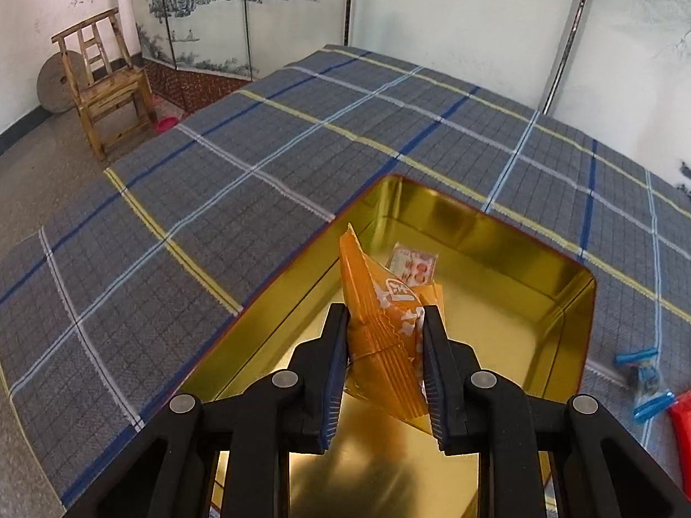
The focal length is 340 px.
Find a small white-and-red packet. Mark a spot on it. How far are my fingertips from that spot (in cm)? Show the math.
Where the fingertips would meet: pixel (384, 319), depth ~ 12.9 cm
Small white-and-red packet: pixel (413, 266), depth ~ 22.7 cm
Ahead = object depth - fingertip depth = 22.7 - 12.9 = 9.8 cm
Right of the fingertips ~ 2.0 cm
Down from the fingertips ~ -0.9 cm
Straight-line distance = sqrt(ahead**2 + right**2 + down**2) = sqrt(9.8**2 + 2.0**2 + (-0.9)**2) = 10.0 cm
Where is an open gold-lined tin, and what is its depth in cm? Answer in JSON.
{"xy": [491, 238], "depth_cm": 24.2}
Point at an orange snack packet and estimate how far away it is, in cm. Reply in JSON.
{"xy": [380, 327], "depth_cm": 10.4}
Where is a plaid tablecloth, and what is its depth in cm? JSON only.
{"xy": [247, 160], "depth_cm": 32.5}
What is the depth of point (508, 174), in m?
0.355
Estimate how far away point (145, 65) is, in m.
1.391
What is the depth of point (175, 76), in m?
1.310
